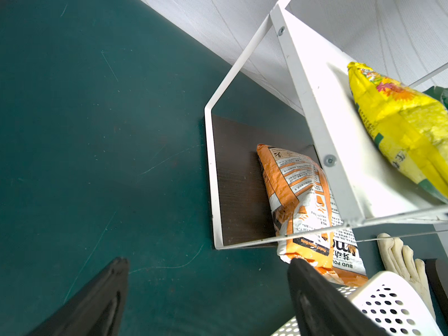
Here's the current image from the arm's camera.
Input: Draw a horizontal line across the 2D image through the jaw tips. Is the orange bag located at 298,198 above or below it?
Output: above
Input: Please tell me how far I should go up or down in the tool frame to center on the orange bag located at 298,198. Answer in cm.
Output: 6.4cm down
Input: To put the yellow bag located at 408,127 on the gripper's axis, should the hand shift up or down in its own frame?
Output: up
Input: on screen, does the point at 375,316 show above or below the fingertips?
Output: below
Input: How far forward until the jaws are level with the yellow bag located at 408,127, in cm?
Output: 6.2cm
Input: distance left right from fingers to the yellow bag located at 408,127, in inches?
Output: 5.4in right
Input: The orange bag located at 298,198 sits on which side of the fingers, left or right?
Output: right
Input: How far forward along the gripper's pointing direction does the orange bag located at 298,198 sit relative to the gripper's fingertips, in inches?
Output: 5.6in
